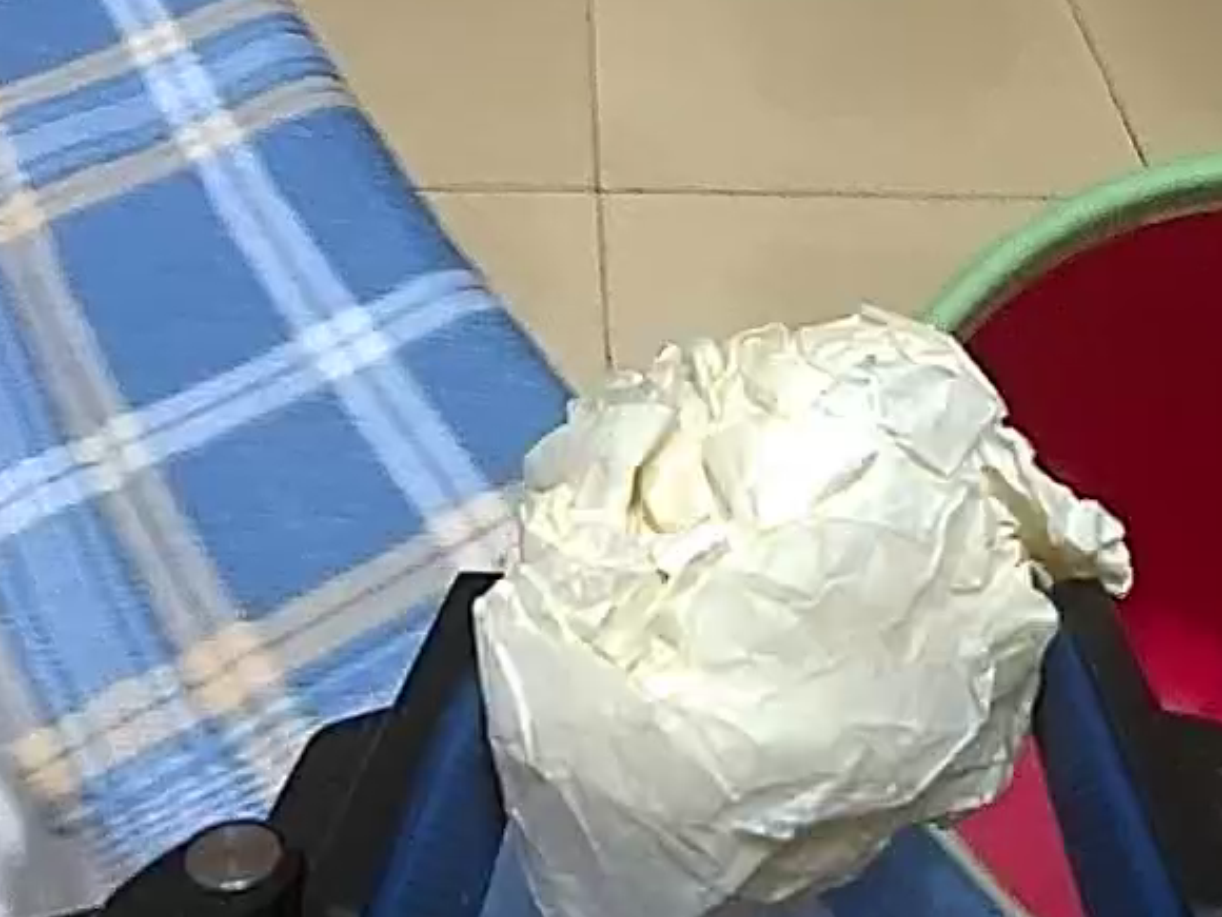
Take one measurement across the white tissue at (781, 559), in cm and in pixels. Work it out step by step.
True size ≈ 4.9 cm
Opposite edges: (716, 344), (872, 859)
Apparent size = √((872 − 716)² + (859 − 344)²) = 538 px
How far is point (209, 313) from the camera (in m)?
0.223
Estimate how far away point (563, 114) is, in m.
1.087
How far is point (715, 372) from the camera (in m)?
0.119
